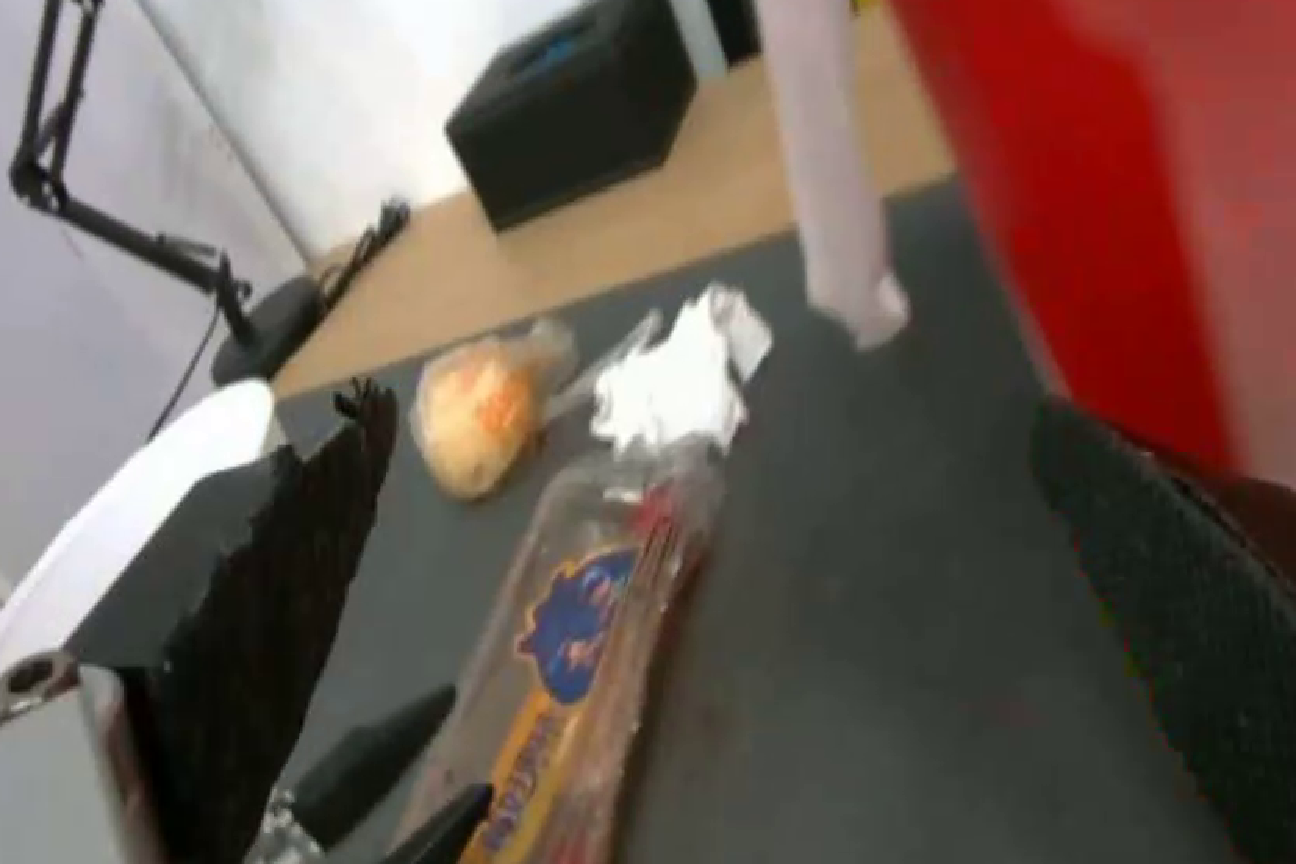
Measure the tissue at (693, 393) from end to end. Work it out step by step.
Physical size ≈ 7.4 cm
Opposite edges: (651, 343), (733, 440)
Size in pixels = √((733 - 651)² + (440 - 343)²) = 127 px
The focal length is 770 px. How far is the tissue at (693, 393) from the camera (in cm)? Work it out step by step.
Depth = focal length × physical size / size in pixels = 770 × 7.4 / 127 = 44.9 cm
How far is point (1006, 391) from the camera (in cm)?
34.6
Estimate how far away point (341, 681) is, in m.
0.440
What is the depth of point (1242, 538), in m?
0.082
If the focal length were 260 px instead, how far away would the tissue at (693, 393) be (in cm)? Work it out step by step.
Depth = focal length × physical size / size in pixels = 260 × 7.4 / 127 = 15.1 cm
